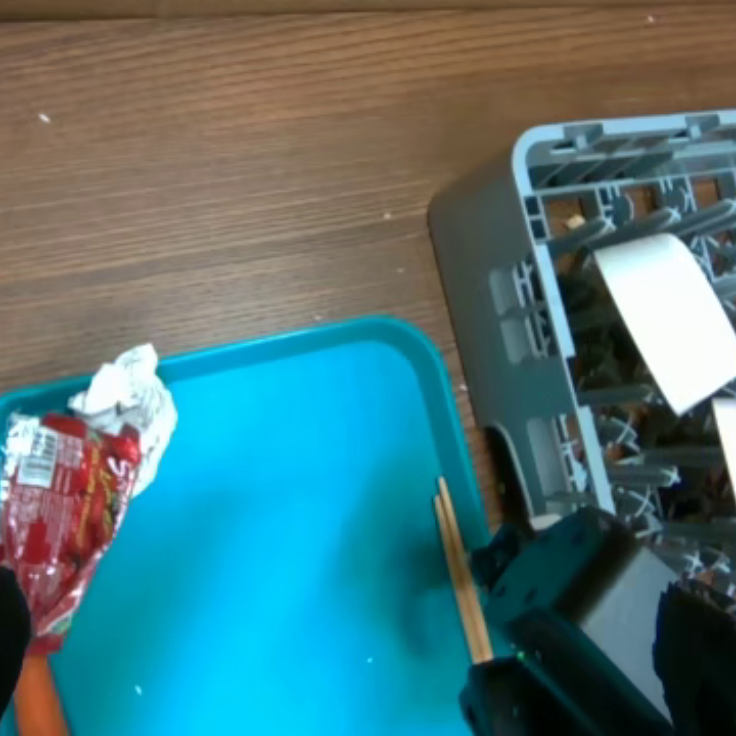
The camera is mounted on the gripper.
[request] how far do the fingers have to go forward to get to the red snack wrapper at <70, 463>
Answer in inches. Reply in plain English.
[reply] The fingertips would draw level with the red snack wrapper at <70, 463> after a forward move of 8.8 in.
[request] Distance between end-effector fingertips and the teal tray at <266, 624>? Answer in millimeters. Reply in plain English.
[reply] Distance from the claw tips to the teal tray at <266, 624> is estimated at 335 mm.
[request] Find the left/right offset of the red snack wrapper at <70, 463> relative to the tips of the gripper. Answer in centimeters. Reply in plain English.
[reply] The left/right gap between the gripper fingers and the red snack wrapper at <70, 463> measures 14.6 cm left.
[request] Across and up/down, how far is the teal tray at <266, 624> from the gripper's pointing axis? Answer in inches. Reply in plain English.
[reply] The alignment correction needed for the teal tray at <266, 624> in the gripper frame is 1.9 in left and 9.6 in down.
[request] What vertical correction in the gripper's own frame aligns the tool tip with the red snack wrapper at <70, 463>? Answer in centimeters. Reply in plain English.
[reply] In the gripper's frame, the vertical correction needed to align with the red snack wrapper at <70, 463> is 12.8 cm down.
